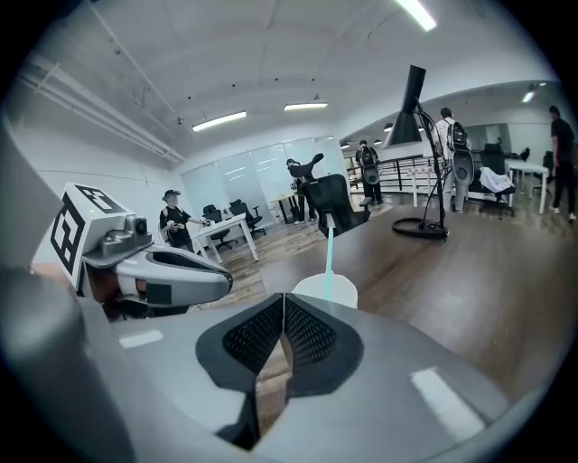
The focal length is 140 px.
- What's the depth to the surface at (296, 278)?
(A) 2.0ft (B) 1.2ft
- B
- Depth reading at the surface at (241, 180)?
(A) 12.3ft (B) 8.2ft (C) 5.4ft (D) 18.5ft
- A
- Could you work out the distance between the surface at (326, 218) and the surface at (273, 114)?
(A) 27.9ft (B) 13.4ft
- B
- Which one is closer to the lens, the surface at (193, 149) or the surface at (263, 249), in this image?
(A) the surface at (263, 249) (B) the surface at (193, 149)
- A
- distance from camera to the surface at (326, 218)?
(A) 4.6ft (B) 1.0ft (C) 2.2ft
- A
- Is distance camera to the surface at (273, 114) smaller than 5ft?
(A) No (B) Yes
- A
